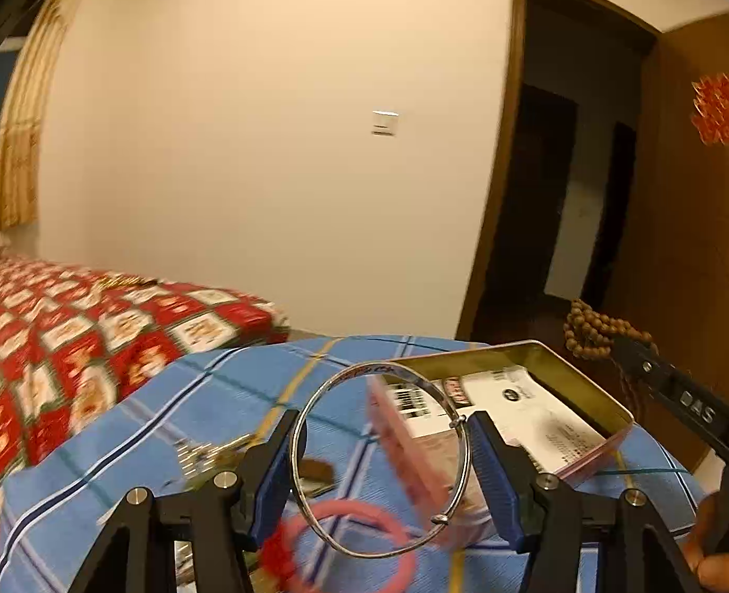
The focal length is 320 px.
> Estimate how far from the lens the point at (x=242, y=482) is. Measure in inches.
2.7 in
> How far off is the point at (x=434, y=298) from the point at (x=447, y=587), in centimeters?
125.8 cm
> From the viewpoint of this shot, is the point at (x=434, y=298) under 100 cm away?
No
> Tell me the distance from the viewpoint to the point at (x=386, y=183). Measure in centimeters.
122.3 cm
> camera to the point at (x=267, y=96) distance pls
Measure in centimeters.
115.9 cm
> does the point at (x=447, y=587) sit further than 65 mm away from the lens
Yes
